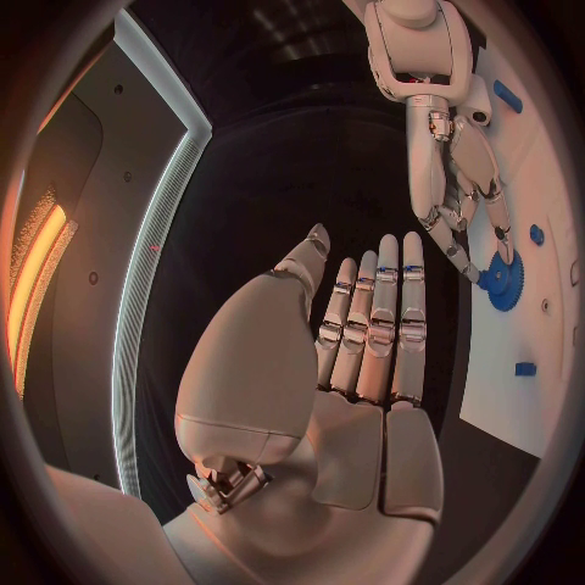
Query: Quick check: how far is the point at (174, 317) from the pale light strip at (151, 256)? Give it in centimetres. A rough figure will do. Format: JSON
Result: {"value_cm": 52}
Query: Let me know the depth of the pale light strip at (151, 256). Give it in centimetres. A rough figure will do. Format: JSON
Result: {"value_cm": 89}
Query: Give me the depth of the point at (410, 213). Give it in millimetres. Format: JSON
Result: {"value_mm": 418}
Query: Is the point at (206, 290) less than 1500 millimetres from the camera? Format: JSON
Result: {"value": true}
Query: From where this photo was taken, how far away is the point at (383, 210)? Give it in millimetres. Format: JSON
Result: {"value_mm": 451}
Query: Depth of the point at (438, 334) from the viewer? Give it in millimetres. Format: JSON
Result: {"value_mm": 334}
